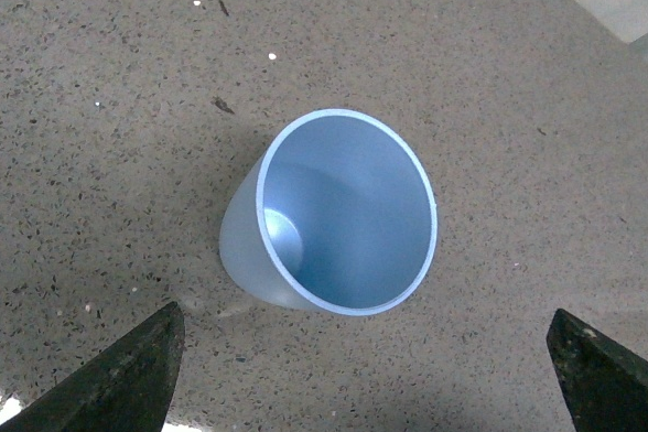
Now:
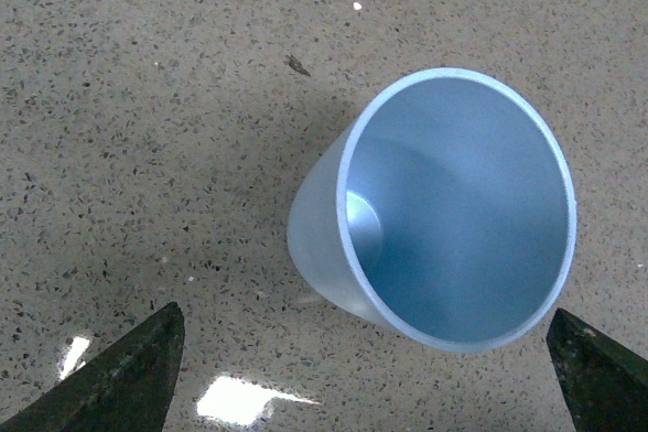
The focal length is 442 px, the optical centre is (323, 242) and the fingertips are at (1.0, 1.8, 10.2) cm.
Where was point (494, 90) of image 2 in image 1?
[372, 125]
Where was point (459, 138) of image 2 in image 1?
[351, 161]
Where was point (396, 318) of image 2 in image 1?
[314, 297]
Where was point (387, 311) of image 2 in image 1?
[306, 293]
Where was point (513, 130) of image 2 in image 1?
[389, 153]
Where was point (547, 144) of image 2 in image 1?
[412, 162]
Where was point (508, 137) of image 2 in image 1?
[386, 158]
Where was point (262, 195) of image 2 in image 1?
[196, 215]
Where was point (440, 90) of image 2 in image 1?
[331, 125]
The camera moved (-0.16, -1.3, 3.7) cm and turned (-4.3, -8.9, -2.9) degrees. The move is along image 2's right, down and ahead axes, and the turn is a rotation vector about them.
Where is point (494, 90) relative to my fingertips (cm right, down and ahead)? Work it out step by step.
Match in image 1: (372, 125)
Lens distortion: small
With the camera's turn undone = (372, 125) rotated by (4.3, 8.9, 2.9) degrees = (452, 89)
Parallax in x = 452 - 494 = -42 px
Pixels from centre = 452 - 323 = 129 px
Depth = (focal length * move right - pixels from centre * move ahead) / parallax = (442 * (-0.16) - 129 * 3.7) / (-42) = (-70.72 - 477.3) / (-42) = -548.02 / (-42) = 13.0 cm
Right of the camera = (x - centre x) * depth / focal length = (494 - 323) * 13.0 / 442 = 5.0 cm
Down from the camera = (y - centre y) * depth / focal length = (90 - 242) * 13.0 / 442 = -4.5 cm
From the fingertips = (right, down, depth) - fingertips = (5.0, -4.5, 13.0) - (1.0, 1.8, 10.2) = (4.0, -6.3, 2.8) cm
If I closed now, would that point be between the fingertips? no
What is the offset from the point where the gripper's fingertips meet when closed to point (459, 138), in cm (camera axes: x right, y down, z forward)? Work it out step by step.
Match in image 1: (351, 161)
Lens distortion: small
With the camera's turn undone = (351, 161) rotated by (4.3, 8.9, 2.9) degrees = (427, 127)
Parallax in x = 427 - 459 = -32 px
Pixels from centre = 427 - 323 = 104 px
Depth = (focal length * move right - pixels from centre * move ahead) / parallax = (442 * (-0.16) - 104 * 3.7) / (-32) = (-70.72 - 384.8) / (-32) = -455.52 / (-32) = 14.2 cm
Right of the camera = (x - centre x) * depth / focal length = (459 - 323) * 14.2 / 442 = 4.4 cm
Down from the camera = (y - centre y) * depth / focal length = (138 - 242) * 14.2 / 442 = -3.3 cm
From the fingertips = (right, down, depth) - fingertips = (4.4, -3.3, 14.2) - (1.0, 1.8, 10.2) = (3.4, -5.1, 4.0) cm
If I closed now, would that point be between the fingertips? no
